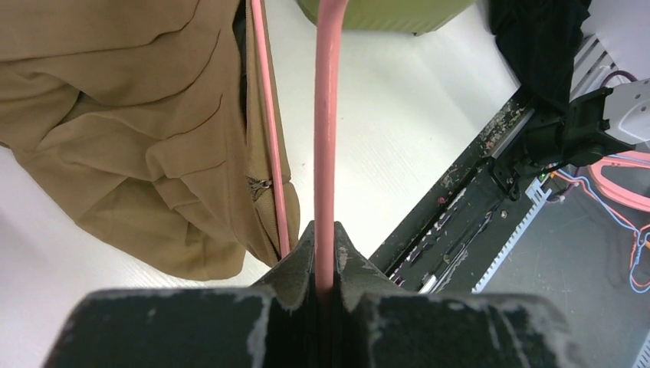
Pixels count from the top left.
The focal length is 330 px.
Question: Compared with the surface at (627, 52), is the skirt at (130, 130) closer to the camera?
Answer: Yes

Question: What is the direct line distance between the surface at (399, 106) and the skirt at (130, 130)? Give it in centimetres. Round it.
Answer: 34 centimetres

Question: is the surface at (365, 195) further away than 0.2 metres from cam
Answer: Yes

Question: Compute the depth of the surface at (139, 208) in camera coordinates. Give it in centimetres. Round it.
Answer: 34 centimetres

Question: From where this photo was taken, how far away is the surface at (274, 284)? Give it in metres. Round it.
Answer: 0.08 metres

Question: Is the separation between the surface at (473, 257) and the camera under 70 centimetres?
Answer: Yes

